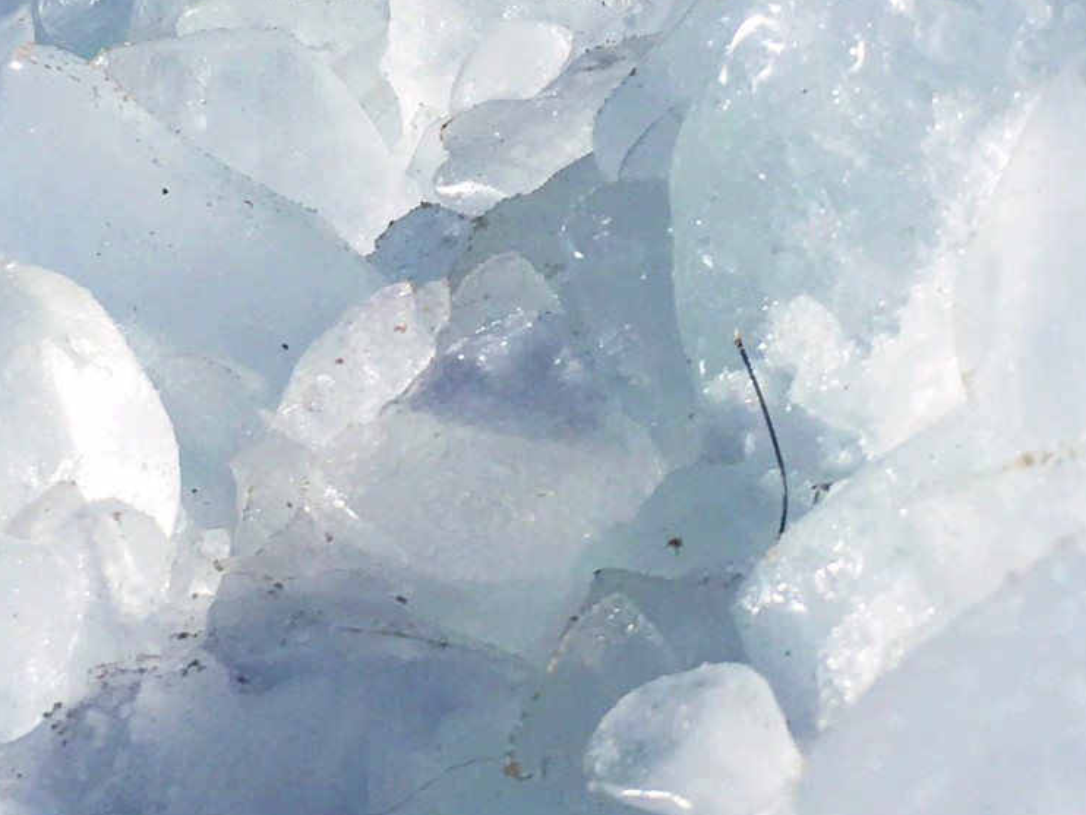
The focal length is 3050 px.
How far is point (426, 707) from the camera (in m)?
0.87
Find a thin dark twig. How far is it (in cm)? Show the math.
Pixel: (769, 435)
Endpoints: (738, 332), (789, 524)
Apparent span = sqrt((789 - 738)^2 + (524 - 332)^2) = 199 px
True span: about 5.8 cm
Depth = focal length * true span / apparent span = 3050 * 5.8 / 199 = 88.9 cm
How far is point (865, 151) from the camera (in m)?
0.91
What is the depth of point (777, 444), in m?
0.89
